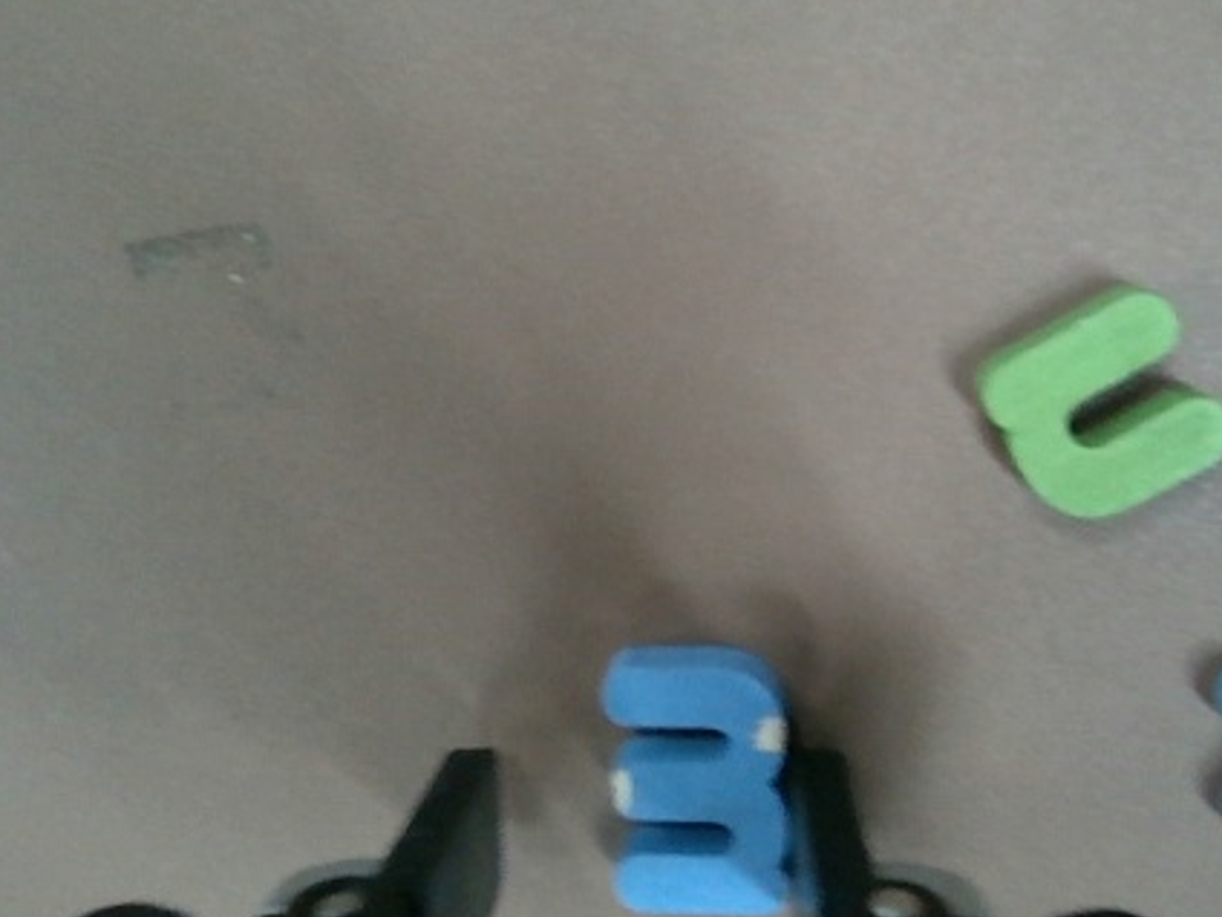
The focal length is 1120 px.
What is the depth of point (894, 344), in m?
0.14
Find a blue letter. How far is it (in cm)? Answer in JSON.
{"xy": [696, 780], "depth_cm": 14.6}
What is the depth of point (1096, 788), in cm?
15.0
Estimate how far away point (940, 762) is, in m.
0.15
